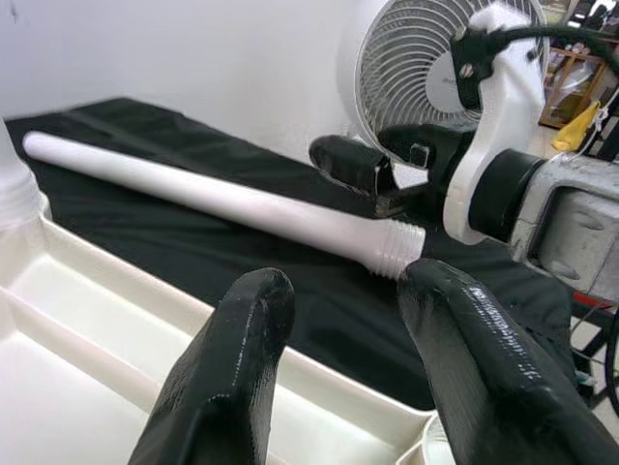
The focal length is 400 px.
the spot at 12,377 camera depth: 21.2 cm
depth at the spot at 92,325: 23.6 cm
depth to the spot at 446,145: 23.8 cm
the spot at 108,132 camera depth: 44.9 cm
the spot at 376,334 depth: 28.2 cm
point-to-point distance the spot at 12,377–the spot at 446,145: 27.8 cm
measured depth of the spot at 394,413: 21.8 cm
